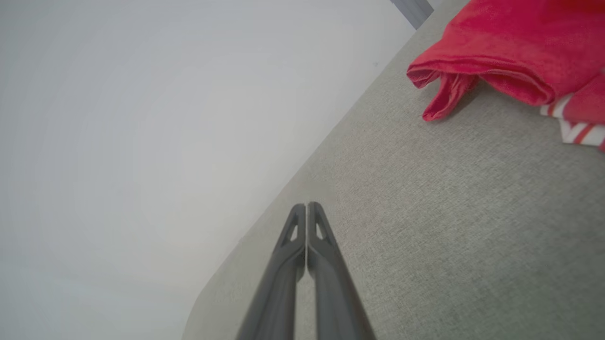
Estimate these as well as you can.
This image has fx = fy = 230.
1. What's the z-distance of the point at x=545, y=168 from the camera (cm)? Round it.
13
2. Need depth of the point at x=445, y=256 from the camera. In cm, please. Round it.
16
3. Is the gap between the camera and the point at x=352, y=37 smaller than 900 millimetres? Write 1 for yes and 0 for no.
1
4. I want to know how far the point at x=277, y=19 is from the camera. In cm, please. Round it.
48
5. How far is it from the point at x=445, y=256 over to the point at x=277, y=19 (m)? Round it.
0.51
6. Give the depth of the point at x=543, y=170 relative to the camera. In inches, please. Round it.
5
